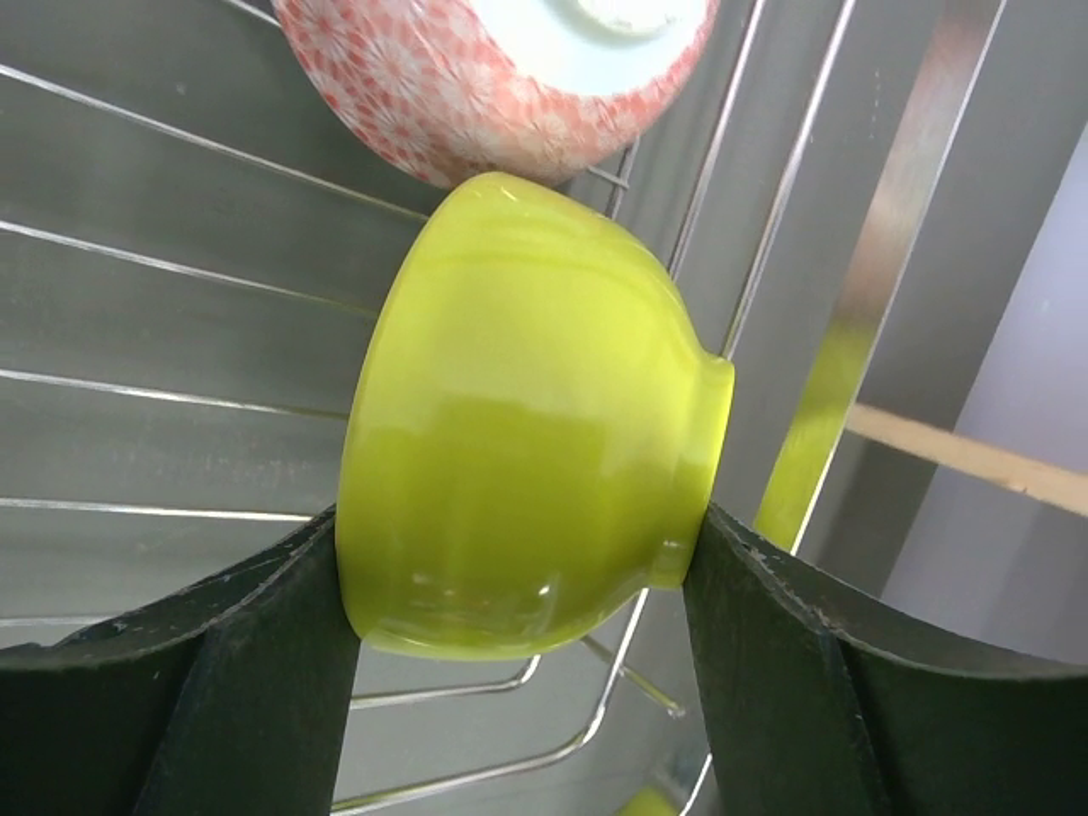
Input: Range to the lime green bowl located at 529,478?
Output: About 11.0cm.
Input: Work out how far the dish rack located at 155,410 is from the camera's viewpoint.
Output: Approximately 18.2cm.
Input: Tell me the distance from the viewpoint to the pink patterned bowl located at 495,77.
Output: It's roughly 13.7cm from the lens.
Input: open gripper how much for the lime green bowl located at 529,478?
Output: roughly 6.5cm
